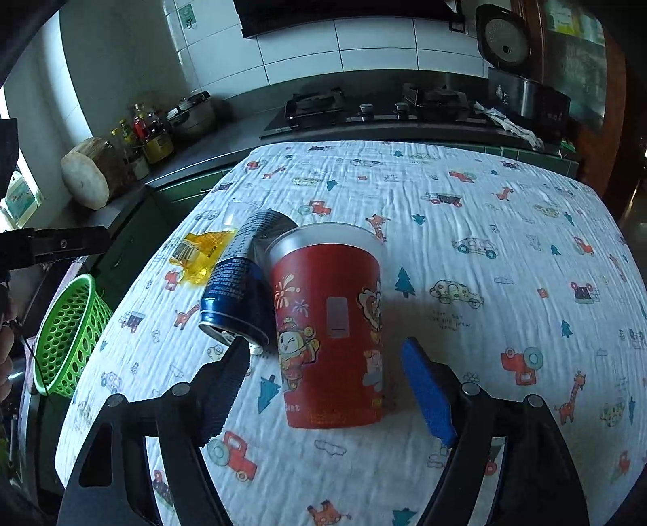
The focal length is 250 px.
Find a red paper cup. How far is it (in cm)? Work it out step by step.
Position in the image: (324, 267)
Edge pixels: (276, 325), (380, 325)
Size in the image = 380 − 276 = 104 px
Real size ≈ 6.1 cm
Distance from the camera = focal length × real size ÷ size in the image = 250 × 6.1 ÷ 104 = 14.7 cm
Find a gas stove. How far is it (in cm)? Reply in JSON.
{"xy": [416, 104], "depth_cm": 63.6}
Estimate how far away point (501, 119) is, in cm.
53.6
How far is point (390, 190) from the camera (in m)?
0.316
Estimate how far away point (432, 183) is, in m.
0.313
